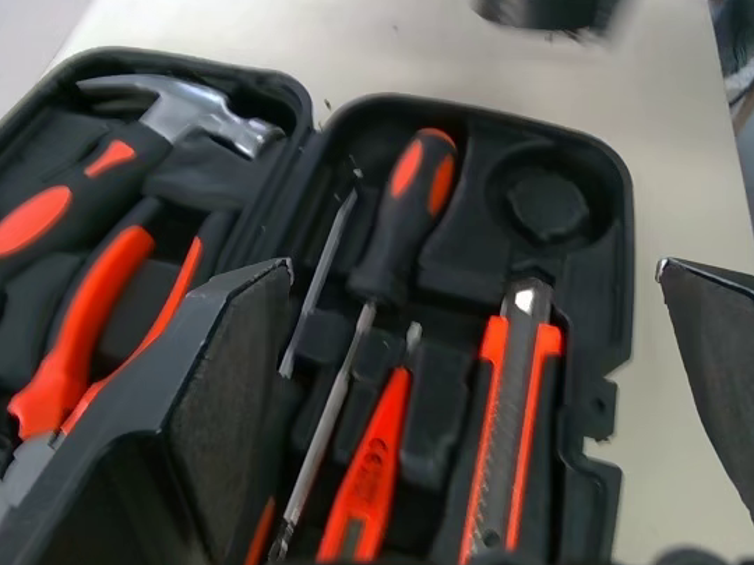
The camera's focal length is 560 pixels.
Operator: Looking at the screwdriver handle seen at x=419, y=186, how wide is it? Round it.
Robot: 0.02 m or so.
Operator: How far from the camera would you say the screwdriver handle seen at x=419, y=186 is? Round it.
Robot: It's roughly 0.22 m from the lens.
